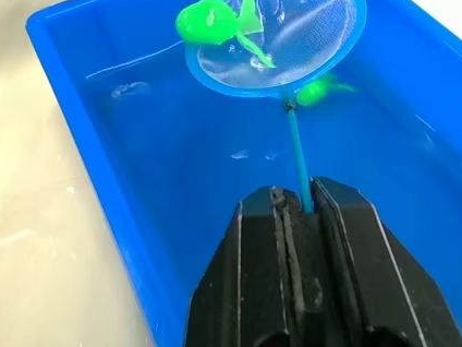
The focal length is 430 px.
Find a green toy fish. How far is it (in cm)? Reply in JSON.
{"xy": [207, 22], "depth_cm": 18.8}
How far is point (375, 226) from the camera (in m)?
0.068
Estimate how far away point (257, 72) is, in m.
0.172
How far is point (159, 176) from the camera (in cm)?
25.4
